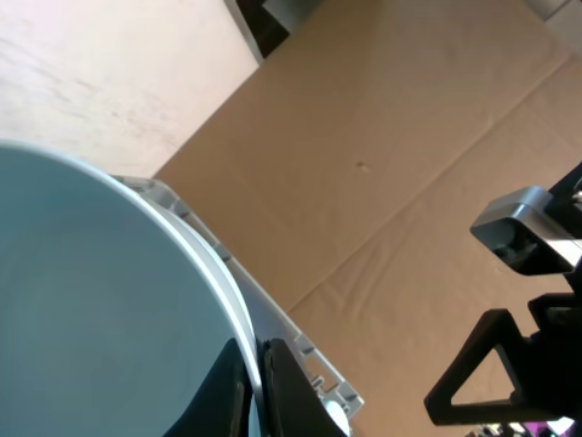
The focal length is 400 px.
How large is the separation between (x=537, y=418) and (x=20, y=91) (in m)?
0.52

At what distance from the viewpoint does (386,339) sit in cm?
81.1

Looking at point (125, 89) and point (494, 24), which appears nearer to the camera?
point (125, 89)

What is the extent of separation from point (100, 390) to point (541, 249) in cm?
21.7

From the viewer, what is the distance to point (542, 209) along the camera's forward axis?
205 millimetres

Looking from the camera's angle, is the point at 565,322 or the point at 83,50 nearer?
the point at 565,322

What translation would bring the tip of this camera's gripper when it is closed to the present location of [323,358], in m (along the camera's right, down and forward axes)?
(0.058, 0.185, 0.524)

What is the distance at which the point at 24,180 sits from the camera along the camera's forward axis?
0.10 m

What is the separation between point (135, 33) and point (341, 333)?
652mm

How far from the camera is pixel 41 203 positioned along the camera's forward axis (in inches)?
4.03

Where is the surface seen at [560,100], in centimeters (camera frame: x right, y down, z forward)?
(47.3, -20.8, 72.9)

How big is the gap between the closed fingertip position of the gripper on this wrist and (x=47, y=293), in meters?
0.07

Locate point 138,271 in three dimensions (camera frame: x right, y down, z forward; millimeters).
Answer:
(-45, 16, 113)

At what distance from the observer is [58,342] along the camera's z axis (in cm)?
12.1

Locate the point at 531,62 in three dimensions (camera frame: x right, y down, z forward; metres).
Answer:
(0.424, -0.276, 0.729)

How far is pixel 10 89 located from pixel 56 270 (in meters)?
0.37

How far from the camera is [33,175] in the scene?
0.304 feet

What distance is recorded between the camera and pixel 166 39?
525 millimetres

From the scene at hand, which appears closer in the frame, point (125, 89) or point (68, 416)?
point (68, 416)

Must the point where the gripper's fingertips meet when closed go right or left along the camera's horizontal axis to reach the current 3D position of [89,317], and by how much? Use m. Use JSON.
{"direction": "left", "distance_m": 0.055}

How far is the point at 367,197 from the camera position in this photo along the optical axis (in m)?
0.79

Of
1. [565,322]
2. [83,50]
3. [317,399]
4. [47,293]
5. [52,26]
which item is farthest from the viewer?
[83,50]

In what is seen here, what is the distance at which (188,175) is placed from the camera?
835 mm

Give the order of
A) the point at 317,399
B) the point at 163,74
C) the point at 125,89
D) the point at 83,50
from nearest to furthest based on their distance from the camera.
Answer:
1. the point at 317,399
2. the point at 83,50
3. the point at 125,89
4. the point at 163,74

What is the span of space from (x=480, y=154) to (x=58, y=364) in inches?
30.73

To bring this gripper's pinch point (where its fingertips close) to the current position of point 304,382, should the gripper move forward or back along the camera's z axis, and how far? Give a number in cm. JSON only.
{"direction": "back", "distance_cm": 2.5}

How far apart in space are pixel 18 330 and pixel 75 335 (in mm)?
19
